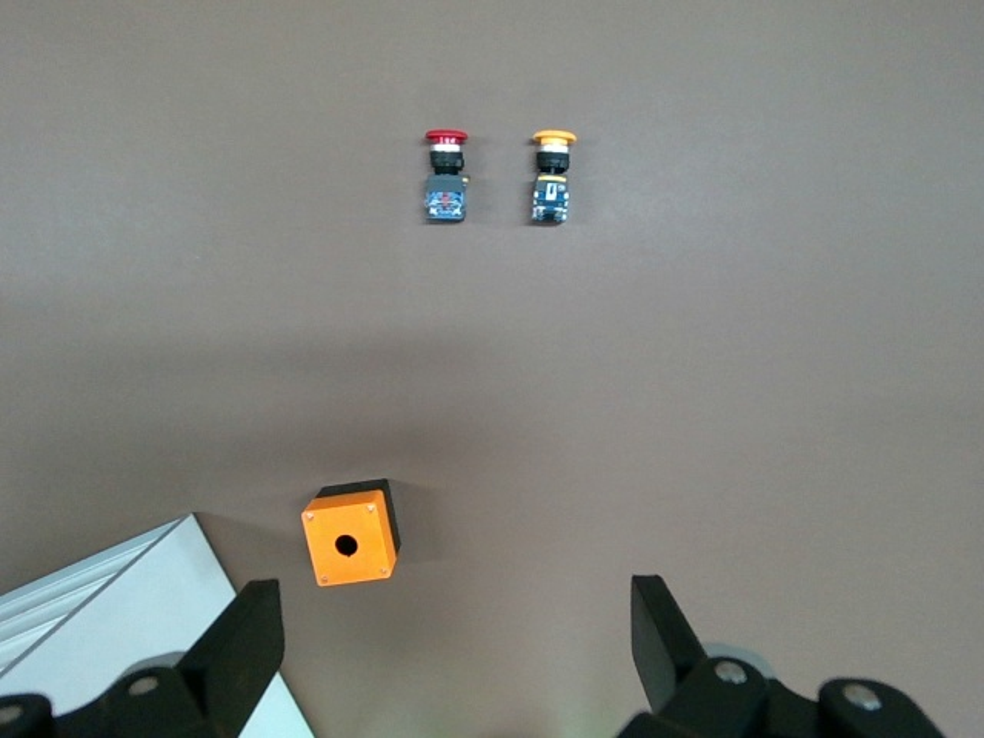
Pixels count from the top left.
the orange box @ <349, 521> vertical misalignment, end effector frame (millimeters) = down: 126
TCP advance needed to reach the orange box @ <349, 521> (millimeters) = 382
